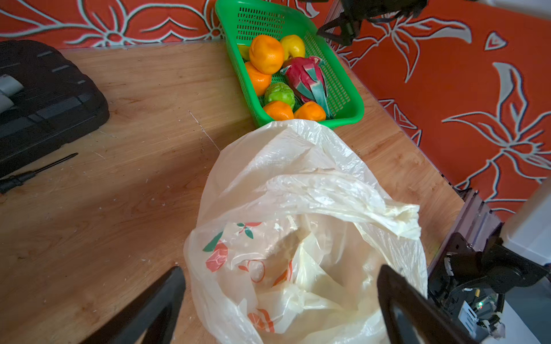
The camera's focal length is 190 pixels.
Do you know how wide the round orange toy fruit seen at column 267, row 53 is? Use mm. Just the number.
75

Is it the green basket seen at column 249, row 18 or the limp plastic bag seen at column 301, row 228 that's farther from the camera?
green basket

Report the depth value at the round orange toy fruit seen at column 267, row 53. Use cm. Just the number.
39.5

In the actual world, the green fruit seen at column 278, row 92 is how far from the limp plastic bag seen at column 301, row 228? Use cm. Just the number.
25.9

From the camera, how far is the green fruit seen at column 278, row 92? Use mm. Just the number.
406

